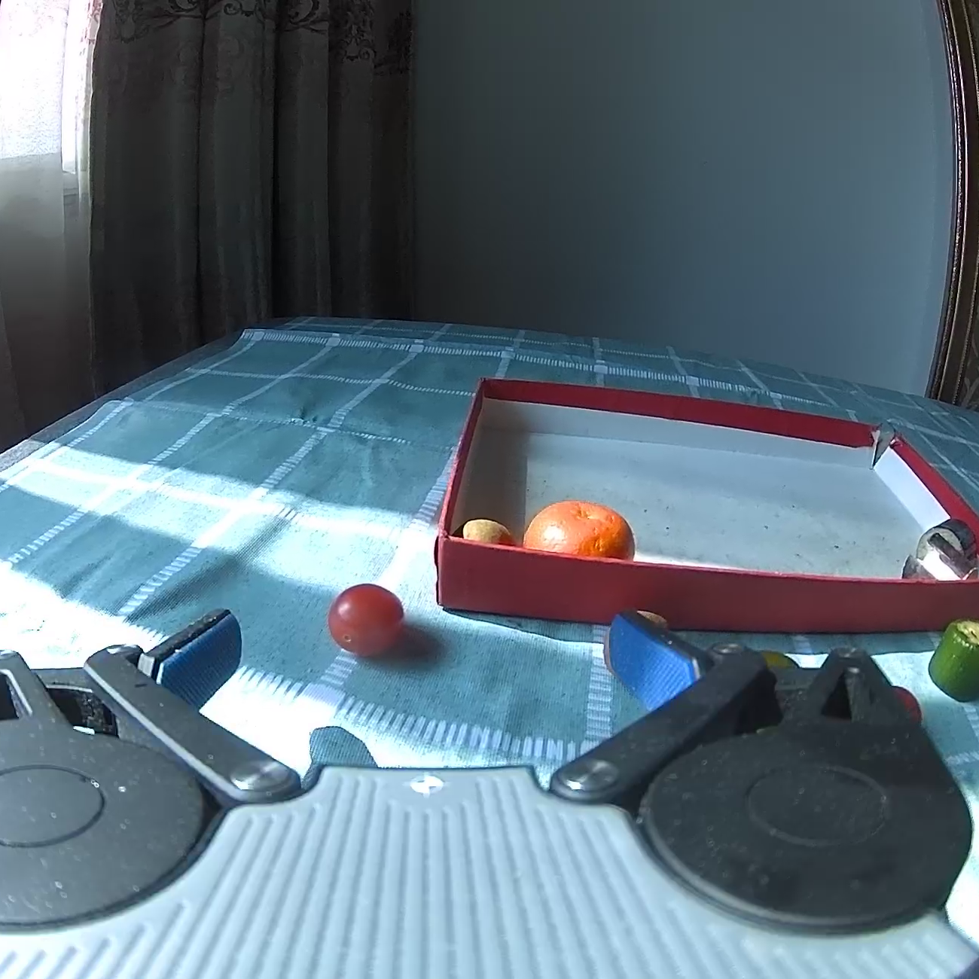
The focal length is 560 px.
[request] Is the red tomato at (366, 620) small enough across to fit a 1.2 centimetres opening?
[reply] no
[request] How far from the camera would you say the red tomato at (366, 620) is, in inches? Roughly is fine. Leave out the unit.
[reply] 7
